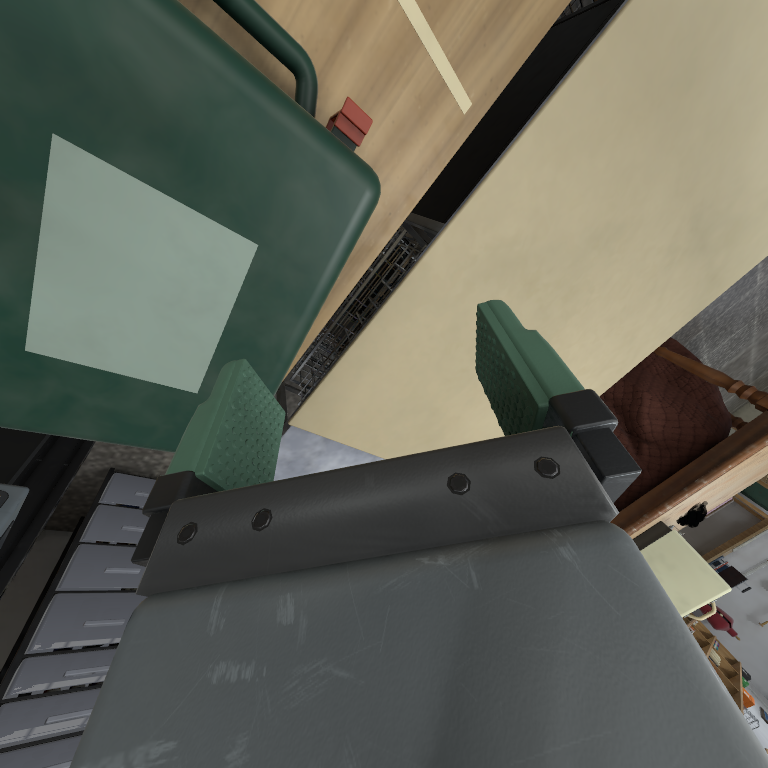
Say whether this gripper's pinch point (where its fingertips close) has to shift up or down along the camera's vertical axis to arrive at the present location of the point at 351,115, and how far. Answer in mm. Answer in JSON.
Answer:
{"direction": "up", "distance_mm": 199}

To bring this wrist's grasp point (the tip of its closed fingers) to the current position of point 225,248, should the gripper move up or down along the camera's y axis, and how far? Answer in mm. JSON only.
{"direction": "up", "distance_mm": 99}

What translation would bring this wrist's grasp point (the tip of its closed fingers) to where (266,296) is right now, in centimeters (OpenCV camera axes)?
(-9.9, -7.0, 13.4)

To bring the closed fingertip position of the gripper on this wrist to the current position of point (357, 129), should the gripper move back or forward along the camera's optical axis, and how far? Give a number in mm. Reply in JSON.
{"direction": "forward", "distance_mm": 106}

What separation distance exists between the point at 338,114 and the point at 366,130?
0.077ft

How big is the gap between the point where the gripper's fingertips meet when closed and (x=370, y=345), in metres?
0.31

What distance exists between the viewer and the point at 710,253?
0.55 meters

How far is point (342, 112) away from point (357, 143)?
22mm

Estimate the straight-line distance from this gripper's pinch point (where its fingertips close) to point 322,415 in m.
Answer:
0.37

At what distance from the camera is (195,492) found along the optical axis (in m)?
0.09

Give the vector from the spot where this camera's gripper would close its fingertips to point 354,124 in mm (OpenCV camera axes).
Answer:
(-16, -196, 101)

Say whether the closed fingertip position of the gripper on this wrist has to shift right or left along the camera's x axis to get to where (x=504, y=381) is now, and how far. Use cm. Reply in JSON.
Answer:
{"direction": "right", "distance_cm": 4.7}

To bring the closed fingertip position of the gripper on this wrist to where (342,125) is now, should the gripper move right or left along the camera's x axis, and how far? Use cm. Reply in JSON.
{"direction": "left", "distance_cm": 2.6}

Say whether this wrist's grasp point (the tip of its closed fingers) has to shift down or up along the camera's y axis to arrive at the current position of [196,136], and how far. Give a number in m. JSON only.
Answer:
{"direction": "up", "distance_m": 0.155}

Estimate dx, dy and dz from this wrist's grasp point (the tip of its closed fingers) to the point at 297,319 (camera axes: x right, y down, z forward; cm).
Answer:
(-7.7, -5.4, 15.5)

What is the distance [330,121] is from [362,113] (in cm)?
5.3

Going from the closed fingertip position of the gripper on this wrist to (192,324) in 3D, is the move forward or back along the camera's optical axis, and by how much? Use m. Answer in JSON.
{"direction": "forward", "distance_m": 0.128}

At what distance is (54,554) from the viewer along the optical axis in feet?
4.29

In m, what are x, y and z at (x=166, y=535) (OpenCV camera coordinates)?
(-0.049, 0.034, 0.067)

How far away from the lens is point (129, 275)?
0.23m
